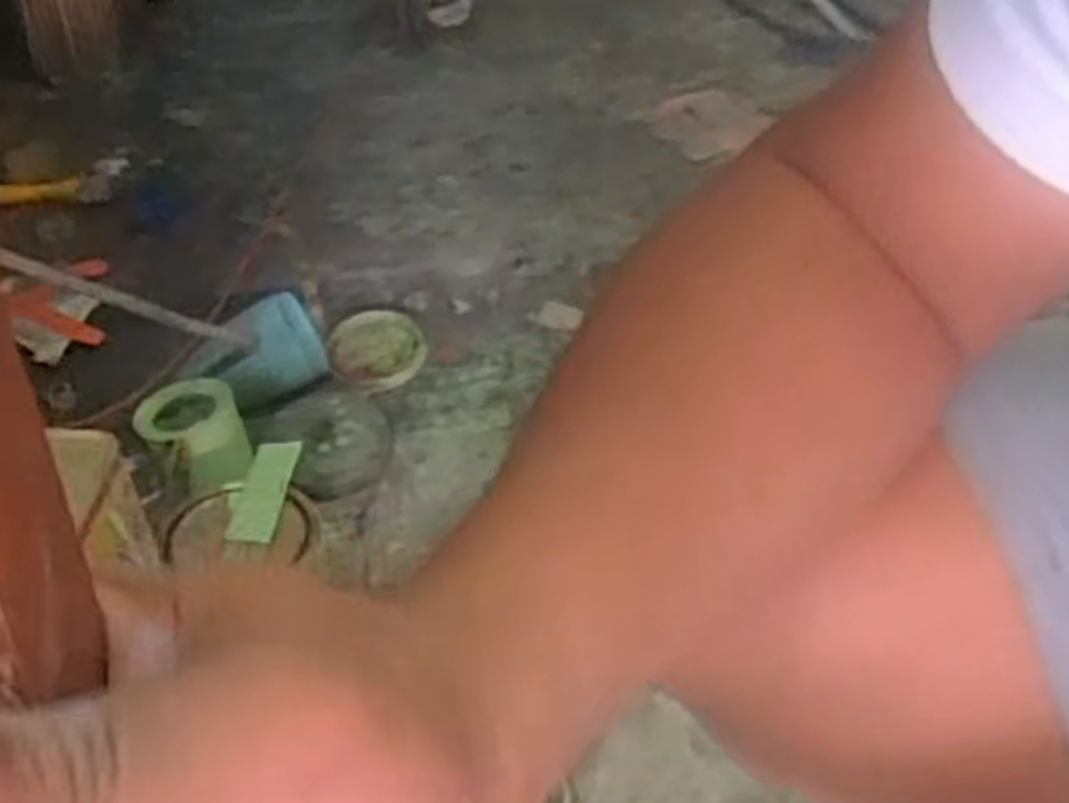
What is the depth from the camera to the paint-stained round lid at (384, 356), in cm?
109.8
